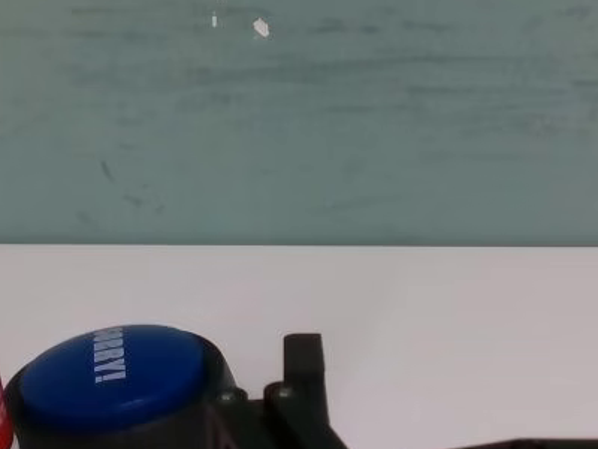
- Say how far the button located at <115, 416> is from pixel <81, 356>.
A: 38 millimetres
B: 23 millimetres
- A
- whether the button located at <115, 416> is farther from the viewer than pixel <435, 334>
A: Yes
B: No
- B
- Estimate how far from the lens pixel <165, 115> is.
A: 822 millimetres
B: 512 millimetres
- B
